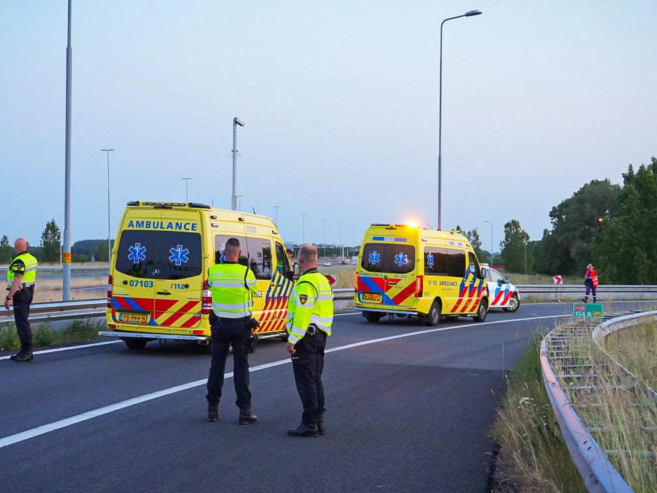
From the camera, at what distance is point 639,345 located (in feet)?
48.9

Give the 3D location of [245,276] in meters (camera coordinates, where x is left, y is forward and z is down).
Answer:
(0.88, 8.96, 0.31)

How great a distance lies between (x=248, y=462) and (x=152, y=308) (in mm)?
7539

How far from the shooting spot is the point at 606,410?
631 cm

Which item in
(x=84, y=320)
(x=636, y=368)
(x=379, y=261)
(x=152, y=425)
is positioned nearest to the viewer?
(x=152, y=425)

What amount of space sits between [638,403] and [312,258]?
3319mm

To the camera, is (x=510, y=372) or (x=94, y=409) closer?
(x=94, y=409)

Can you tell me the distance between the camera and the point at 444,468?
275 inches

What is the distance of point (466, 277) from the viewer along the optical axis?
83.8 ft

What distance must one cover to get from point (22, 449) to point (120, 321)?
7.35 meters

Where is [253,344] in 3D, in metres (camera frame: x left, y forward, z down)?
(0.81, 9.23, 1.06)

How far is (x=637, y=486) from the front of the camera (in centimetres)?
464

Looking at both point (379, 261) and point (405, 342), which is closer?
point (405, 342)

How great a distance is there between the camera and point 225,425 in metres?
8.50

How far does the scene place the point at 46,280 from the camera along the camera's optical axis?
1938 inches

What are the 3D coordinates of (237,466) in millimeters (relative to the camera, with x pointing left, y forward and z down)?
(721, 6756, 1752)

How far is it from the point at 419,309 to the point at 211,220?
34.0ft

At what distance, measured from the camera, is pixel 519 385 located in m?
10.8

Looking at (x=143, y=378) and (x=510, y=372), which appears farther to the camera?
(x=510, y=372)

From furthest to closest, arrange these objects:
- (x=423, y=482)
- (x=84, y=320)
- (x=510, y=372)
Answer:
(x=84, y=320) > (x=510, y=372) > (x=423, y=482)

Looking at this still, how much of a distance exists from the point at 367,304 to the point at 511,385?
12.7m

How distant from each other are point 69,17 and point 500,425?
1679cm

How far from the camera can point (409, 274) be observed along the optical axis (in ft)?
76.7
